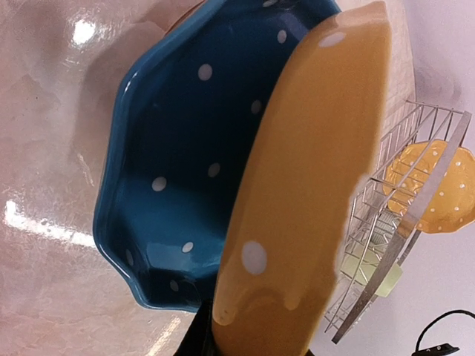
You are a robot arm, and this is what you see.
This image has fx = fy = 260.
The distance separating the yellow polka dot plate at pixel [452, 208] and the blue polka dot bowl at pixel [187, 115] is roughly 47 centimeters.
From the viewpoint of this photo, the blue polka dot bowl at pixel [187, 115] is 11 centimeters away.
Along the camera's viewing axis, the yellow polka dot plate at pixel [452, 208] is 35 centimeters out.
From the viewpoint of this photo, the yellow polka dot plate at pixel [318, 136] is 5 centimeters away.
